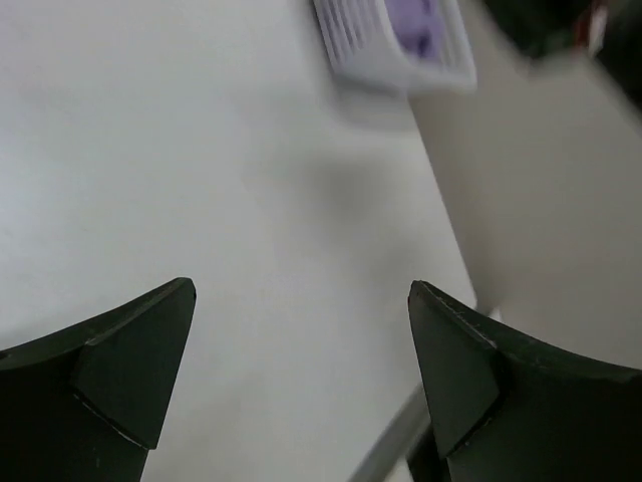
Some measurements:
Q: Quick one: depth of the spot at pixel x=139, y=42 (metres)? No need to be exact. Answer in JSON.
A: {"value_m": 0.32}
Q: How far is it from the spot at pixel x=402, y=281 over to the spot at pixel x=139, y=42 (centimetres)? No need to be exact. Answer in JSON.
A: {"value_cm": 40}
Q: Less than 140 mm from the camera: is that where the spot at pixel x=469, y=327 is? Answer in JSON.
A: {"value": true}
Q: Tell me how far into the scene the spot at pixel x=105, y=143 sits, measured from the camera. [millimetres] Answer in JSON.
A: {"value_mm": 278}
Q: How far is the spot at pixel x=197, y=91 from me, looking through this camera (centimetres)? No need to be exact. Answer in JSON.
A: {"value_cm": 35}
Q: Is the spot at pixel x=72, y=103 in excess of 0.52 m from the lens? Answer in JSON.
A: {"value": false}
